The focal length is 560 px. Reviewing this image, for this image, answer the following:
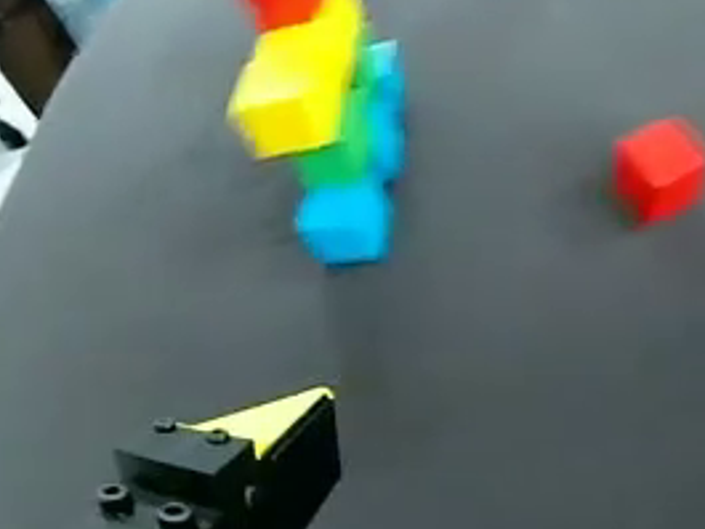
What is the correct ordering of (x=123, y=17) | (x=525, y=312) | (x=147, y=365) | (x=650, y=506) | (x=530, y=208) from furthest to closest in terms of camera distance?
(x=123, y=17) > (x=147, y=365) > (x=530, y=208) > (x=525, y=312) > (x=650, y=506)

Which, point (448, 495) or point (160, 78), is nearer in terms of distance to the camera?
point (448, 495)

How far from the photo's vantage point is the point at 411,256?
26.1 cm

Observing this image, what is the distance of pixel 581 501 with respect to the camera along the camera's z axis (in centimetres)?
18.5

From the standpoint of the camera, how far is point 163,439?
84mm

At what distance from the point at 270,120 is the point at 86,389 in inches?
7.46

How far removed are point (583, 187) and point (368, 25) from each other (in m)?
0.20

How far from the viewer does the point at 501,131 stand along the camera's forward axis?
0.28 m

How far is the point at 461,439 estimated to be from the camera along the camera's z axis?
8.39 inches

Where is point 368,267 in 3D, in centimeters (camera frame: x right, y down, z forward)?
(0.8, 0.1, 26.6)

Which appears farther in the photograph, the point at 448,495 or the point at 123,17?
the point at 123,17

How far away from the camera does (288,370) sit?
0.833ft

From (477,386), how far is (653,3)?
0.27 meters

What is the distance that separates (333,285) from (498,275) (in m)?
0.08

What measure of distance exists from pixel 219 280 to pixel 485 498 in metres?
0.17

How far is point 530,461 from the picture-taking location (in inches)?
7.87

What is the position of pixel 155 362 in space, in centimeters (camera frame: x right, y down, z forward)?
(-10.6, 5.2, 28.1)

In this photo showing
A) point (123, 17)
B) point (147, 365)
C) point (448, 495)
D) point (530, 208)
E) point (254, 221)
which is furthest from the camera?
point (123, 17)

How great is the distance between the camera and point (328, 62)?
223mm

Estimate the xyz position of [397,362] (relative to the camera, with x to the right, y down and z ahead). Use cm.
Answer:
(1.8, 4.2, 23.8)

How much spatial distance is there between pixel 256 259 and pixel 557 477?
17.8cm

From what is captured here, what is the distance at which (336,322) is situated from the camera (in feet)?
0.84

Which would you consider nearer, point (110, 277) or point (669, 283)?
point (669, 283)
